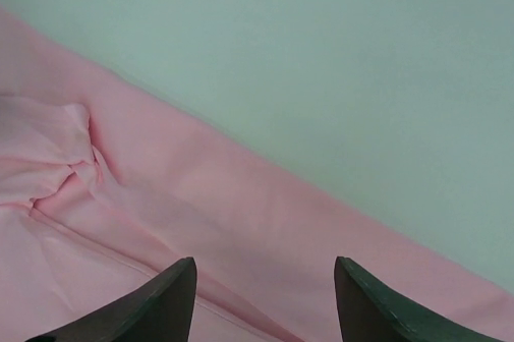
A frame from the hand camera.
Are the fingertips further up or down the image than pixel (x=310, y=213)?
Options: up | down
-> down
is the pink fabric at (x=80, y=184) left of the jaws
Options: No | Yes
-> Yes
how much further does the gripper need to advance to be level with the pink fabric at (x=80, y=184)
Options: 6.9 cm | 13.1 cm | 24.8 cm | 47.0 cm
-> 13.1 cm
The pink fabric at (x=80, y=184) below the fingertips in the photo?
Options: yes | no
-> no
